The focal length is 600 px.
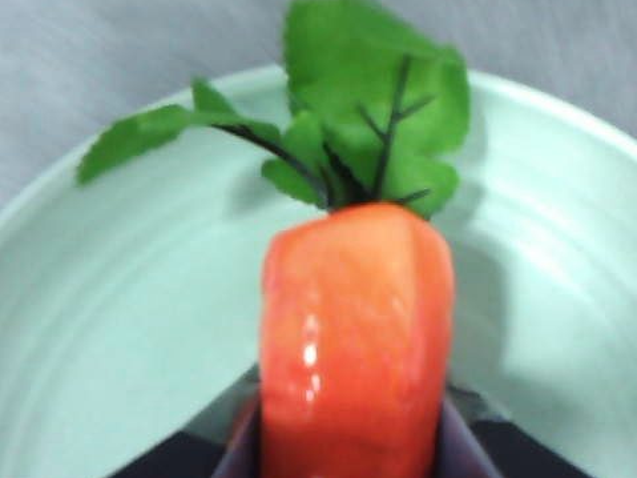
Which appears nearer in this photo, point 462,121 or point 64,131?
point 462,121

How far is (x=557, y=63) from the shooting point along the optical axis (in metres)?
0.163

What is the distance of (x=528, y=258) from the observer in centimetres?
14.2

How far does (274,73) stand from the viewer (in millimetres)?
147

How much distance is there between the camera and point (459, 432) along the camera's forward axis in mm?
98

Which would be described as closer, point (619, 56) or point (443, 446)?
point (443, 446)

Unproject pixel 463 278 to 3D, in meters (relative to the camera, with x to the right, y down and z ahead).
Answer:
(0.036, 0.010, 0.145)

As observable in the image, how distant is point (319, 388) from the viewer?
97 millimetres

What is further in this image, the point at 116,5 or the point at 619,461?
the point at 116,5

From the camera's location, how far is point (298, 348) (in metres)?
0.100

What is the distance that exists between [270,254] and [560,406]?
0.073 m

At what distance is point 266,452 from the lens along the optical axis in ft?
0.332

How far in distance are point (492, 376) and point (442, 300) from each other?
0.040 metres

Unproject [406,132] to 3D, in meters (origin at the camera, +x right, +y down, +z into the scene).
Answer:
(0.018, -0.022, 0.125)

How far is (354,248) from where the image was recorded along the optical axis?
0.105m

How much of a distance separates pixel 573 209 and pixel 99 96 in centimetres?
14.7

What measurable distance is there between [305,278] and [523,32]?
0.110m

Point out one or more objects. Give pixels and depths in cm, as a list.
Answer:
- carrot [355, 382]: 9.7 cm
- plate [605, 329]: 13.2 cm
